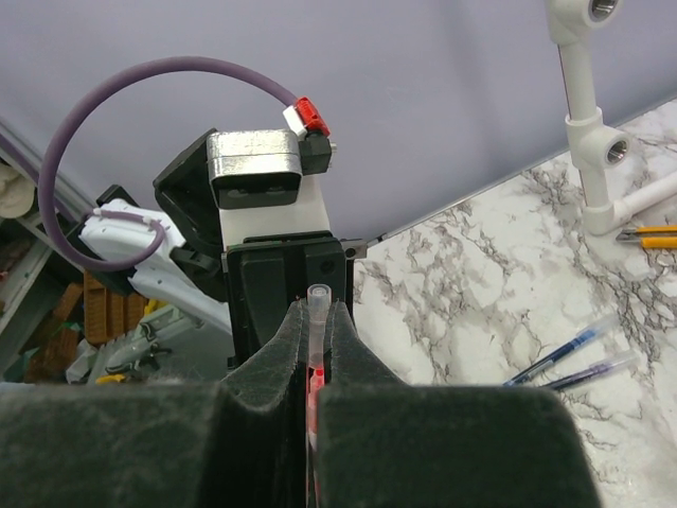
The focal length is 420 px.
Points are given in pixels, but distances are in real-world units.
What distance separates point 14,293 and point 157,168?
202.5 centimetres

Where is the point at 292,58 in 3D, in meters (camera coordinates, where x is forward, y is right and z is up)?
(0.571, -0.063, 0.268)

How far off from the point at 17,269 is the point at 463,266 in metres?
2.475

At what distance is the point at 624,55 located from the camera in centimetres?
63.1

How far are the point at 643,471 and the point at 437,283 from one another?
0.312m

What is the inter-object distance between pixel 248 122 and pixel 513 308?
1.471 ft

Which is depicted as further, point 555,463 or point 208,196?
point 208,196

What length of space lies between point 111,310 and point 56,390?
7.948 ft

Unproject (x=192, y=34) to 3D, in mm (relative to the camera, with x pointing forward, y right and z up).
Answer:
(535, -189, 283)

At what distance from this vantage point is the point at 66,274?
2428 millimetres

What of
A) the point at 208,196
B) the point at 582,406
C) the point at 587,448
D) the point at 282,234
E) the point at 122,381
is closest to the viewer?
the point at 282,234

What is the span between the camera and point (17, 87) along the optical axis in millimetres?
542

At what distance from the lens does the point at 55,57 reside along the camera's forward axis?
1.728 feet

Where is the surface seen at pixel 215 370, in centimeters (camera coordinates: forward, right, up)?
(69.9, -20.8, -19.7)

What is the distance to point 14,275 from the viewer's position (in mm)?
2171

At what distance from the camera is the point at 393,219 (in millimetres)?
757

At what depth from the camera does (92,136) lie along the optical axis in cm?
59.4

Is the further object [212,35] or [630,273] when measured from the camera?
[212,35]

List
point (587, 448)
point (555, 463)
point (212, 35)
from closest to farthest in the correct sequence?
point (555, 463), point (587, 448), point (212, 35)

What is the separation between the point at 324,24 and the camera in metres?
0.551

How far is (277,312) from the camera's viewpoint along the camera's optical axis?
20.8 cm

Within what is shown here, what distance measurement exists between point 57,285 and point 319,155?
110.33 inches

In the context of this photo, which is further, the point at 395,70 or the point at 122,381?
the point at 122,381
